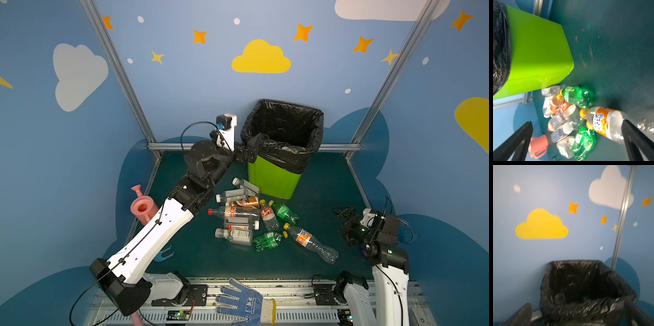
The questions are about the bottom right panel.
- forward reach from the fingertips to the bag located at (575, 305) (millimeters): 84
